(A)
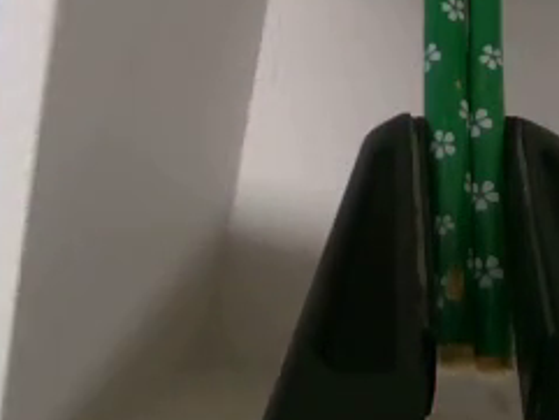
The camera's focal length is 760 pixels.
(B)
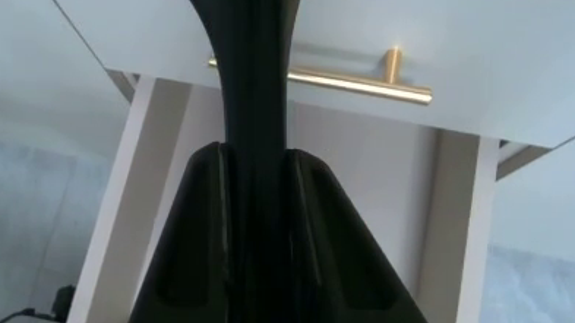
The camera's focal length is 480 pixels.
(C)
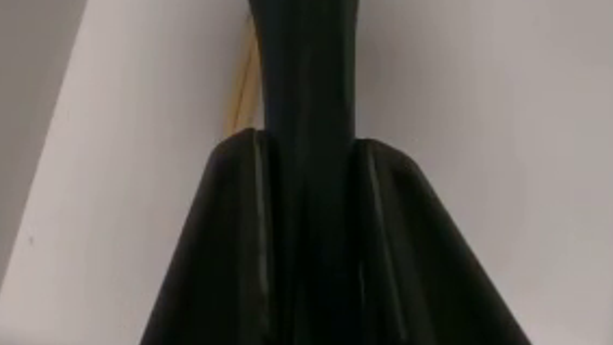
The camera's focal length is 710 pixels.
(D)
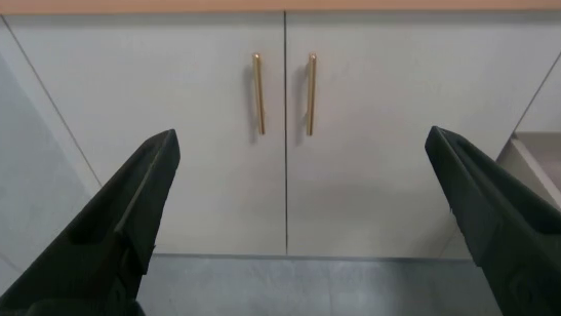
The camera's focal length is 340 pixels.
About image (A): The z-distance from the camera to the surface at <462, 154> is 11.7 centimetres.
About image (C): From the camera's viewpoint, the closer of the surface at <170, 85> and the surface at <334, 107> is the surface at <334, 107>.
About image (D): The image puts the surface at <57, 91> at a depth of 55.5 centimetres.
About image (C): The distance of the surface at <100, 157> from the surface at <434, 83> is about 18.5 centimetres.
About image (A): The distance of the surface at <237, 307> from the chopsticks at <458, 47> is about 24.0 centimetres.
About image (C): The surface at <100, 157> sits 37.2 centimetres from the camera.
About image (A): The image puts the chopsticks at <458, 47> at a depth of 12.4 centimetres.
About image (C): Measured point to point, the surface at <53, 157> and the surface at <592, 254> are 28.5 centimetres apart.
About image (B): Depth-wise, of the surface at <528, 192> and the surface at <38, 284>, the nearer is the surface at <528, 192>.
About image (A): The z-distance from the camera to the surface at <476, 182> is 11.6 centimetres.
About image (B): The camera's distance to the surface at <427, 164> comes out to 64.2 centimetres.
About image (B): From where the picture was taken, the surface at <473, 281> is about 47.0 centimetres away.
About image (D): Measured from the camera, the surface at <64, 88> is 55.2 centimetres away.
